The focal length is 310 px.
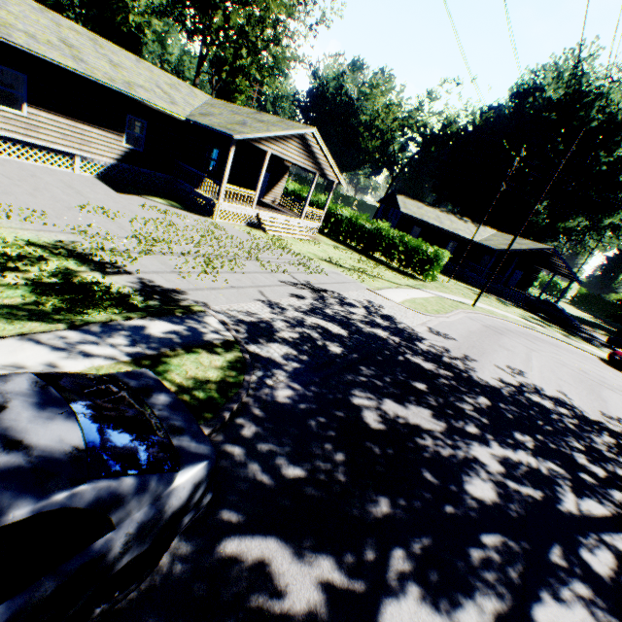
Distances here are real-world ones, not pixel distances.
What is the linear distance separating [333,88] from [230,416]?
73.6 m

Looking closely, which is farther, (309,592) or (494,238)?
(494,238)

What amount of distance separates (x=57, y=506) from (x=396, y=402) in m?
6.57

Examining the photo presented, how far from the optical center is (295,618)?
3146 mm

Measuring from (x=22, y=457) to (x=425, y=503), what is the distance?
522 centimetres

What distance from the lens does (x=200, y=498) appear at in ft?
10.1

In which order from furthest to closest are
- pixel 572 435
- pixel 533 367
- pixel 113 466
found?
pixel 533 367 → pixel 572 435 → pixel 113 466

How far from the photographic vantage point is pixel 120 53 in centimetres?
1803

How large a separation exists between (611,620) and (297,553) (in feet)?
15.3

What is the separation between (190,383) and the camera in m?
5.41

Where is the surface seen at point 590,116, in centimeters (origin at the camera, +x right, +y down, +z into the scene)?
(3670, -2559, 4084)

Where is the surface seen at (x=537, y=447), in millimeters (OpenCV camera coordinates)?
(5800, 3490, 7949)

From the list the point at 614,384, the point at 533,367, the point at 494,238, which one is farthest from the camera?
the point at 494,238

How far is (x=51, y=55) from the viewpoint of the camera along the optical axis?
12.6 meters

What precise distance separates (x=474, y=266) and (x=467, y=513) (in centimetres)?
3664

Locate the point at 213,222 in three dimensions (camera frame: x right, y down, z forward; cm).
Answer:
(-543, -494, 1728)

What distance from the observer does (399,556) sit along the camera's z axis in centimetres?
409

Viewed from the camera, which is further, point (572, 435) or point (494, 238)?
point (494, 238)

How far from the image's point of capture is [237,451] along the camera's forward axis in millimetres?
4637

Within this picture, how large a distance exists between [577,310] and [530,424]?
71.3 metres

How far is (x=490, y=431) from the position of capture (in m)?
7.82

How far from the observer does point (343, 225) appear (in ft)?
92.9
